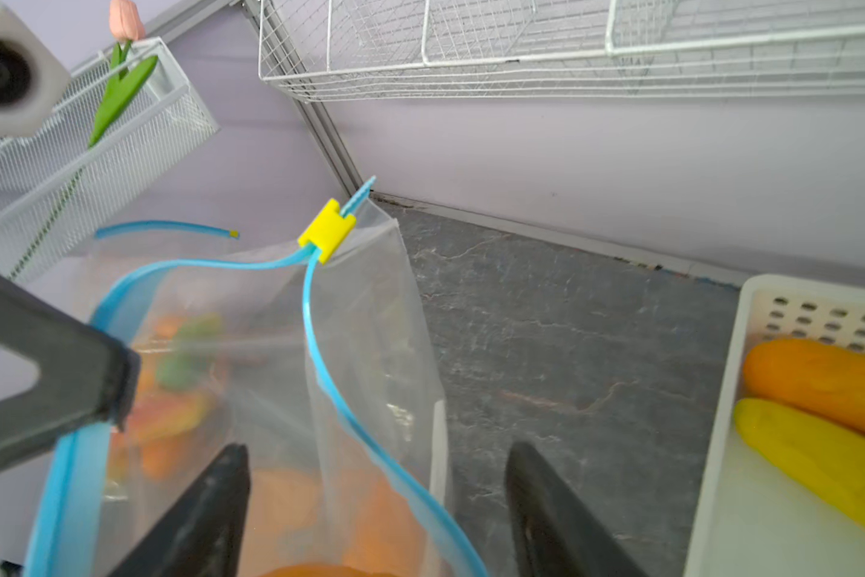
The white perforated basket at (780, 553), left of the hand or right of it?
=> right
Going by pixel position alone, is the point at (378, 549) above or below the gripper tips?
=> below
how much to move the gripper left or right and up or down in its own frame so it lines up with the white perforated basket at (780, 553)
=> right: 26.6 cm / down: 20.2 cm
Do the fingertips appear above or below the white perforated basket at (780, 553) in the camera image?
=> above
